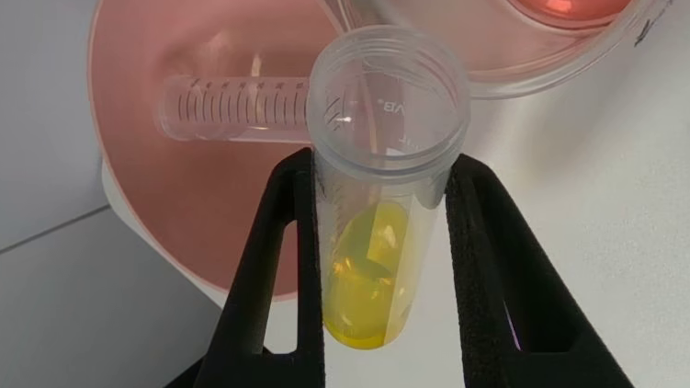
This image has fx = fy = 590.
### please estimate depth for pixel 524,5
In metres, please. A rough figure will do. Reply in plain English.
Looks like 0.23 m.

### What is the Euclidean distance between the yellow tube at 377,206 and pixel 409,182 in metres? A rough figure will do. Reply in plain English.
Just about 0.01 m.

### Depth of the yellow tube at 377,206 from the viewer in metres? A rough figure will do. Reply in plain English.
Close to 0.12 m.

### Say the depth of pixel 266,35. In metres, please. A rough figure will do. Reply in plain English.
Depth: 0.27 m.

